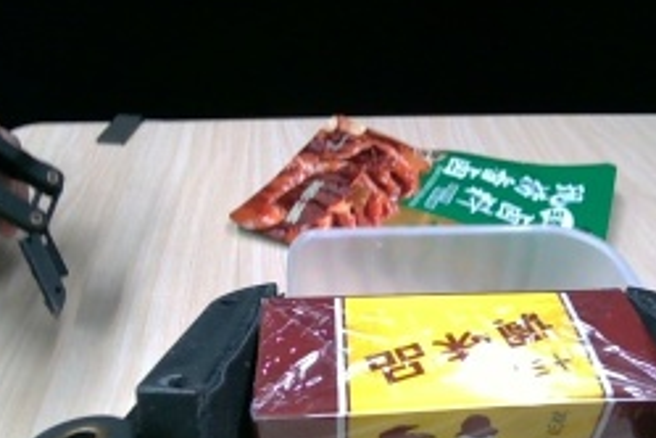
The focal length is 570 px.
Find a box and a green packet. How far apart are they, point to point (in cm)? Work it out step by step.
Box: pixel (464, 412), depth: about 7.5 cm
Green packet: pixel (480, 191), depth: about 39.9 cm
Offset in the image plane: about 9.6 cm
Depth offset = 39.9 - 7.5 = 32.4 cm
Straight-line distance = sqrt(offset in the image plane^2 + depth offset^2) = sqrt(9.6^2 + 32.4^2) = 33.8 cm
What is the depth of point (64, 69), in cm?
84.7
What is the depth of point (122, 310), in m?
0.311
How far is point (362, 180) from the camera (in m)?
0.400
